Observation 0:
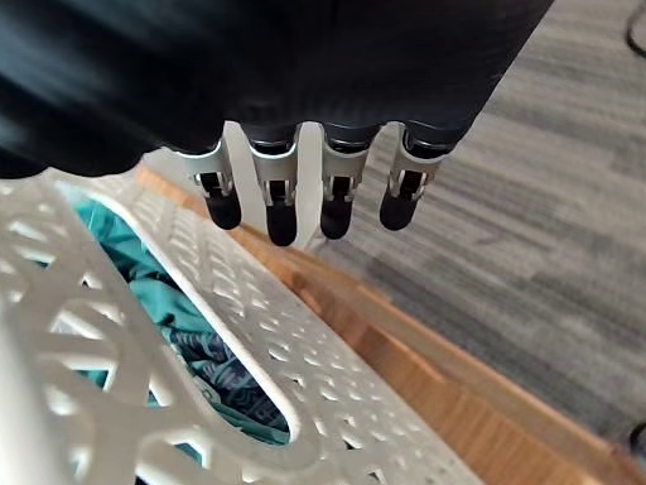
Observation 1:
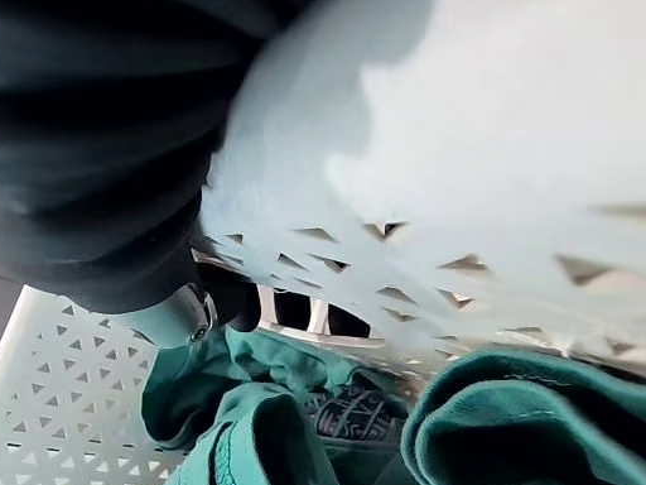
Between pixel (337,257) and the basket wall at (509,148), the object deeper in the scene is pixel (337,257).
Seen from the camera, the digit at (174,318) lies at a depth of 105 mm.
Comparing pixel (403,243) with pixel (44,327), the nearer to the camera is pixel (403,243).
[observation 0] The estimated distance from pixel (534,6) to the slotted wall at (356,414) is 128 mm.
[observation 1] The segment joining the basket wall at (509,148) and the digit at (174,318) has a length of 93 mm.
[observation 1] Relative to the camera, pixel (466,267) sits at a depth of 64 mm.
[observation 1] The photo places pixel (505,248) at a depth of 55 mm.
